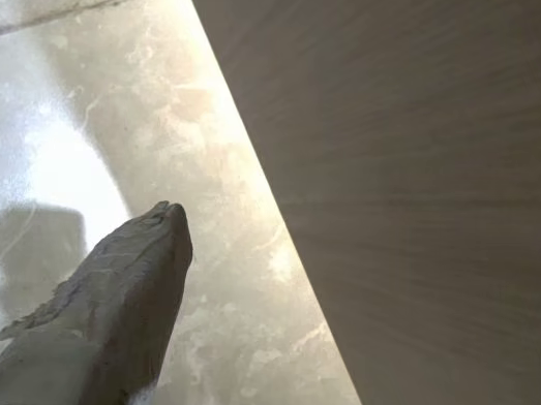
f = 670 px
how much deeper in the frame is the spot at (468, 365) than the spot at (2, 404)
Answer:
That's about 12.4 cm.
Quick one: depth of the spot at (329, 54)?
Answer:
Maybe 21.4 cm.
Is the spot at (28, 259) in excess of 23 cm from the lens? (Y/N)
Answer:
Y.
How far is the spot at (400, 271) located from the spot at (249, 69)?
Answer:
About 11.8 cm apart.
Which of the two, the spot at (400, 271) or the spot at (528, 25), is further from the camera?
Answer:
The spot at (400, 271), it's more distant.
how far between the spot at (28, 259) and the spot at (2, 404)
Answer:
Estimated: 48.9 cm.
